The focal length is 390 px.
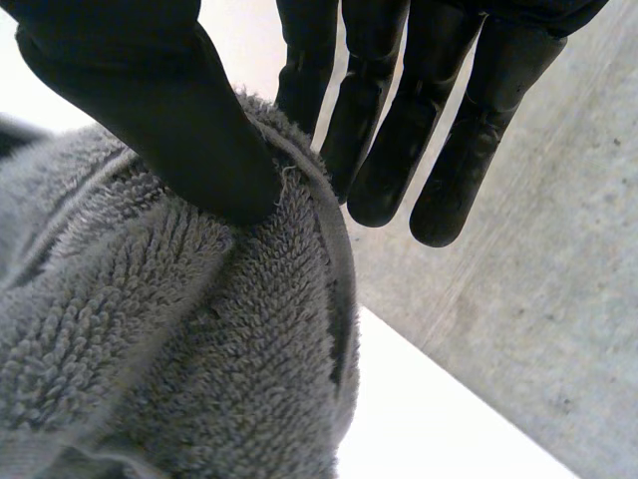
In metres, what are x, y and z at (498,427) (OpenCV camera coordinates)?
(0.262, 0.273, 0.556)

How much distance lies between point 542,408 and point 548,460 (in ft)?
0.218

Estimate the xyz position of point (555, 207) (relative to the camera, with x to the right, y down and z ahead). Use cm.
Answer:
(35.7, -4.3, 57.9)

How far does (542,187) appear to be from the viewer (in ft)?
1.939

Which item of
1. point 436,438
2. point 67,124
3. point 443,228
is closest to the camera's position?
point 443,228

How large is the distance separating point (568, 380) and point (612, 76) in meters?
0.436

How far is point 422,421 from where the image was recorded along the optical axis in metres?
0.473

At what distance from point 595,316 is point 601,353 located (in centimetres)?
5.0

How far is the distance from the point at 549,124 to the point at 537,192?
4.11 inches

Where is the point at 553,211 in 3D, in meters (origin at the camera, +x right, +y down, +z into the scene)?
(0.355, -0.038, 0.581)

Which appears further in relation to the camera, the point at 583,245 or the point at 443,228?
the point at 583,245

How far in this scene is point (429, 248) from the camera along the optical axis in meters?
0.688

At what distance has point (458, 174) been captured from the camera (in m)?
0.117

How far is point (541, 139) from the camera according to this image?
597mm

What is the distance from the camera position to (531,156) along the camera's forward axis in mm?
603

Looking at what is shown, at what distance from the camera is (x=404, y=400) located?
1.639ft

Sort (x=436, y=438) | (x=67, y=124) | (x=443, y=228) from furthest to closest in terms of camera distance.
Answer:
1. (x=67, y=124)
2. (x=436, y=438)
3. (x=443, y=228)

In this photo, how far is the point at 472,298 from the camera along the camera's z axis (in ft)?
2.095

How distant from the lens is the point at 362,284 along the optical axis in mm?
758

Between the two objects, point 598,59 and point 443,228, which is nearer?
point 443,228

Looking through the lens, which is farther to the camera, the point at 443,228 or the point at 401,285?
the point at 401,285

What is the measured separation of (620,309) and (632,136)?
0.238m

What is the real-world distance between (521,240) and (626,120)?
212mm
